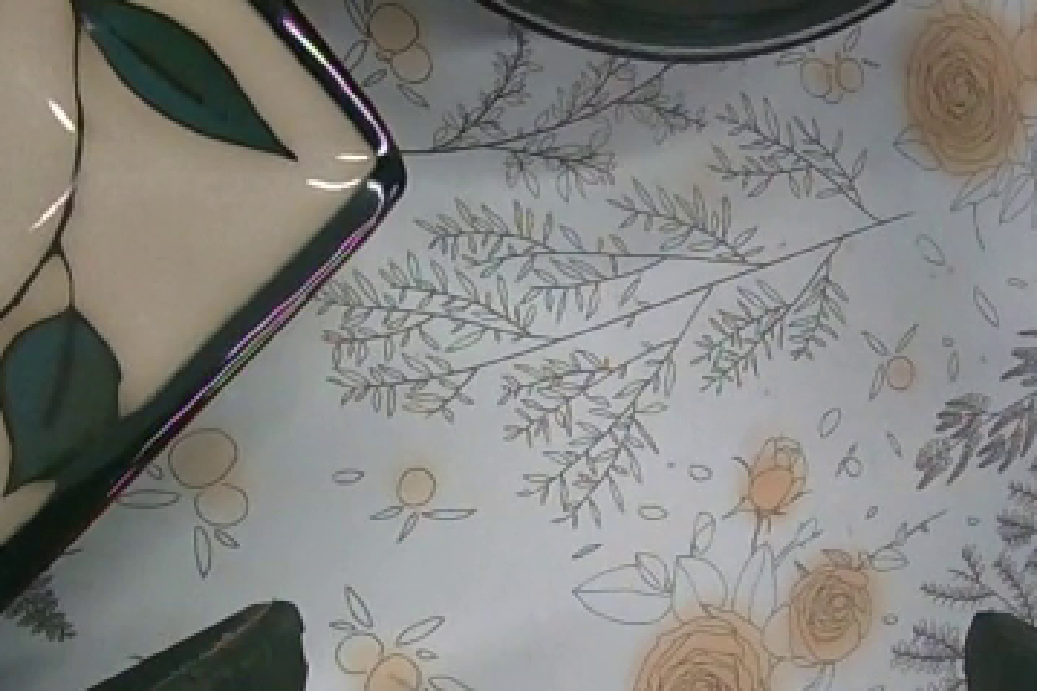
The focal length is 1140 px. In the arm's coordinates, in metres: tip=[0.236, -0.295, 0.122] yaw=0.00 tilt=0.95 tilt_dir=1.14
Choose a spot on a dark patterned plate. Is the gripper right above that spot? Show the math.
Dark patterned plate: at (59, 157)
Going straight down, the gripper lands at: (393, 567)
Offset right in the image: about -0.064 m
Offset up in the image: about 0.071 m
Image right, in the arm's axes = (cos(yaw), sin(yaw)) = (cos(0.00), sin(0.00)) = (1.000, 0.000)
Image up, in the arm's axes = (-sin(yaw), cos(yaw)) = (0.000, 1.000)
Move = offset right * image right + offset up * image up = -0.064 * (1.000, 0.000) + 0.071 * (0.000, 1.000) = (-0.064, 0.071) m
New position = tip + move = (0.236, -0.295) + (-0.064, 0.071) = (0.172, -0.224) m
Distance to move = sqrt((-0.064)^2 + 0.071^2) = 0.096 m
Lined up (within 0.02 m)? 0.096 >= 0.02, so no
